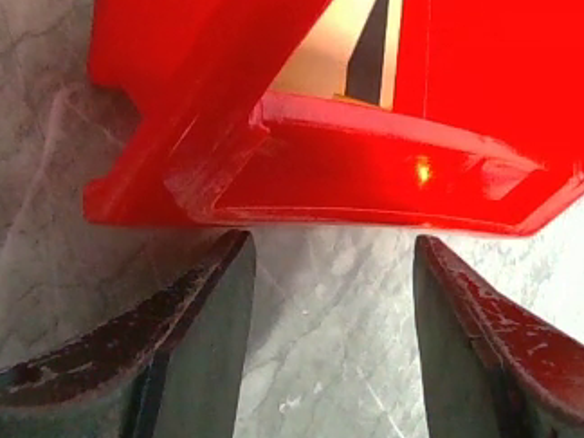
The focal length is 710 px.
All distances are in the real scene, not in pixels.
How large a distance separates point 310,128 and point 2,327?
0.205 feet

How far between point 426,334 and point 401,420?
85 mm

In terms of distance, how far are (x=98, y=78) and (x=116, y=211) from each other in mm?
34

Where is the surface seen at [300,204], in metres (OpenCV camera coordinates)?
(0.002, -0.003, 0.120)

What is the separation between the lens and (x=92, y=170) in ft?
0.435

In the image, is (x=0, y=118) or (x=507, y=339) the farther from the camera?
(x=0, y=118)

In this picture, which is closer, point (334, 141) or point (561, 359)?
point (561, 359)

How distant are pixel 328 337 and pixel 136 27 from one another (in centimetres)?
9.4

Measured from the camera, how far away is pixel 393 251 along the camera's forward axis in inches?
7.56

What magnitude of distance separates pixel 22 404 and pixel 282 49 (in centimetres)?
4.8

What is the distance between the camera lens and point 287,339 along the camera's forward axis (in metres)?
0.167

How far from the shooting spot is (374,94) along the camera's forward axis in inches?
6.93

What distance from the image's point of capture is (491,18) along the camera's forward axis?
177 millimetres

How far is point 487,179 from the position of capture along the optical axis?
0.148m

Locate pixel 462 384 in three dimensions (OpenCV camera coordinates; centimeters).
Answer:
(2.0, 1.9, 8.4)

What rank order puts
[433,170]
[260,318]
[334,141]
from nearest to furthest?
[334,141]
[433,170]
[260,318]

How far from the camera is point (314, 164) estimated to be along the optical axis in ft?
0.382

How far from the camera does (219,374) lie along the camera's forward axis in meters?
0.110

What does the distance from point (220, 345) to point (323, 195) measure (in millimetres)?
31

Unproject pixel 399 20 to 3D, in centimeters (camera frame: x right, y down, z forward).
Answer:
(2.8, -5.2, 18.0)

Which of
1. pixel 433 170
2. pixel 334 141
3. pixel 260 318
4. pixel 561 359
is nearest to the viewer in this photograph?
pixel 561 359

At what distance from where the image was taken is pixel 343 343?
0.180m

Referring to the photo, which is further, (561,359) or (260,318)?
(260,318)
